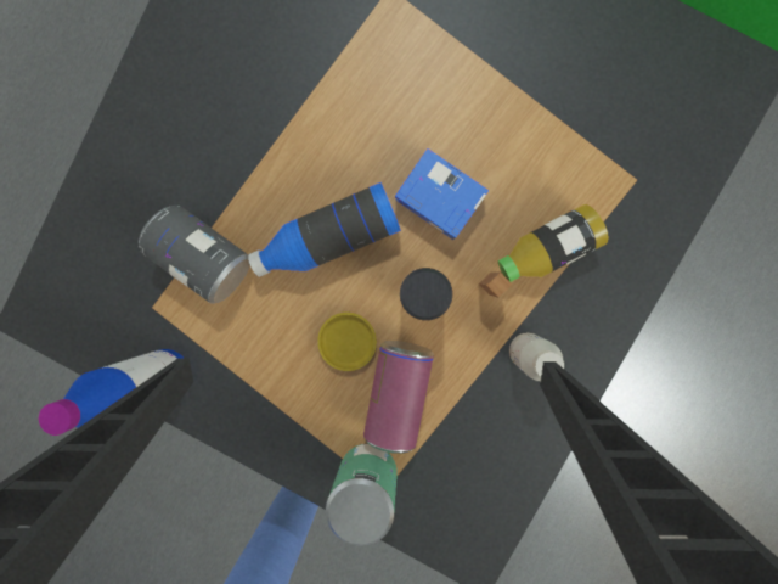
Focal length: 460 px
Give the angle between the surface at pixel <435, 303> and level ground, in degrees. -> 0
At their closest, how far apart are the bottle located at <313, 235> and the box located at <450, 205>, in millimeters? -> 9
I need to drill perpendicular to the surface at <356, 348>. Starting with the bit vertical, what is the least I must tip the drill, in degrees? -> 0
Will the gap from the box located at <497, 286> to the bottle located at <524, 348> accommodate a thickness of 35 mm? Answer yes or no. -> Yes
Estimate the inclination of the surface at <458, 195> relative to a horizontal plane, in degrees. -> 0
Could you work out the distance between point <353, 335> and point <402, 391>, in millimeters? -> 106
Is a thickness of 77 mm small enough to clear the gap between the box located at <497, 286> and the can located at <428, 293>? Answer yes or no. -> No
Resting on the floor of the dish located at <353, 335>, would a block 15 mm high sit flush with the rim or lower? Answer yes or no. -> No
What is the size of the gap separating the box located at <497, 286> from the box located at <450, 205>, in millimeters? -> 62
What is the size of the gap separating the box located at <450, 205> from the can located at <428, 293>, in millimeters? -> 46
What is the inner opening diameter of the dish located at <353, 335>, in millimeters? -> 69
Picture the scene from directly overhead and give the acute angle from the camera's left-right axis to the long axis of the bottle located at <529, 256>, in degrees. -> 28
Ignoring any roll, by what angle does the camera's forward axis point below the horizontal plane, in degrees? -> 86
